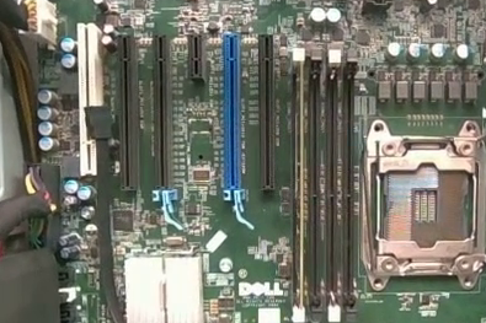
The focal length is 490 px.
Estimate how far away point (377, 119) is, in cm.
29.3
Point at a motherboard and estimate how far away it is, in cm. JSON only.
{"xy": [319, 192], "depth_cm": 29.2}
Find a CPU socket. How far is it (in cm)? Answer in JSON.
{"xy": [423, 183], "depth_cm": 29.3}
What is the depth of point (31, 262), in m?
0.242
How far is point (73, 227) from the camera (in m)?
0.292
